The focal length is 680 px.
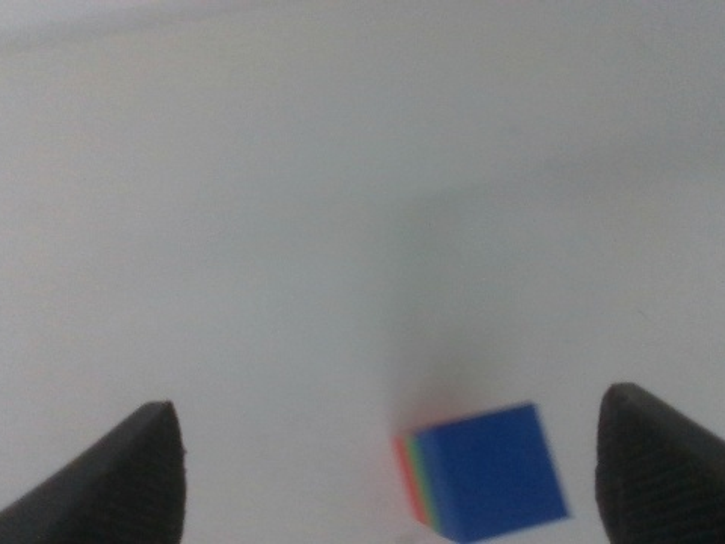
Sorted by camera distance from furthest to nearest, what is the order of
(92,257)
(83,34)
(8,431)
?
1. (83,34)
2. (92,257)
3. (8,431)

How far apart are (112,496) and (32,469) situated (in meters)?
0.387

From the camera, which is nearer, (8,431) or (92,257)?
(8,431)

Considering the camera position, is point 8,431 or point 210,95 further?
point 210,95

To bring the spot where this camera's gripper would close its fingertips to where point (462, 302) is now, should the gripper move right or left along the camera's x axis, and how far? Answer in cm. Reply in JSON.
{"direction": "right", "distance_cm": 6.2}

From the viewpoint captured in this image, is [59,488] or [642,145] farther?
[642,145]

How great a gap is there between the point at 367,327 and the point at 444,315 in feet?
0.176

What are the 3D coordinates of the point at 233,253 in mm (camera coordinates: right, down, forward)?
(-89, -13, 473)

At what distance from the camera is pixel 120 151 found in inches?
19.29

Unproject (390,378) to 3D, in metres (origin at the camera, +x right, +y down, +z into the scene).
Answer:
(0.019, 0.071, 0.451)

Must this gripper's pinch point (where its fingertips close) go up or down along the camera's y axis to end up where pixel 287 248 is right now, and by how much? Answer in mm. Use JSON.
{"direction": "up", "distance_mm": 45}

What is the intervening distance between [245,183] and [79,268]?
0.124 meters

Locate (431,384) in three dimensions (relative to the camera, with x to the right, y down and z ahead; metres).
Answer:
(0.046, 0.075, 0.451)

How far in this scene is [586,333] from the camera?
18.38 inches

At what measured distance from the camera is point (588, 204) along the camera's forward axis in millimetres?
495

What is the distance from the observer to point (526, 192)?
0.496m

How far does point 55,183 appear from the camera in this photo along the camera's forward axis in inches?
18.94

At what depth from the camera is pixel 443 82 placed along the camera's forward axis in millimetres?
520

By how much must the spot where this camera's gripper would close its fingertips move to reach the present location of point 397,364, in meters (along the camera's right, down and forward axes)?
(0.016, 0.033, 0.335)

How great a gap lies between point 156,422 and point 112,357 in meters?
0.368

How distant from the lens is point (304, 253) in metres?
0.475

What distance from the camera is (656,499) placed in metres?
0.098

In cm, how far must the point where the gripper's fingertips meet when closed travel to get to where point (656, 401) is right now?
4.2

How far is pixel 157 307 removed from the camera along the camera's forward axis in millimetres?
459

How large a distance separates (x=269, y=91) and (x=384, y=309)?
18.5cm

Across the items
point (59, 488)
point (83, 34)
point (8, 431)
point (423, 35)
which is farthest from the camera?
point (423, 35)

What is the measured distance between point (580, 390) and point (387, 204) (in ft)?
0.605
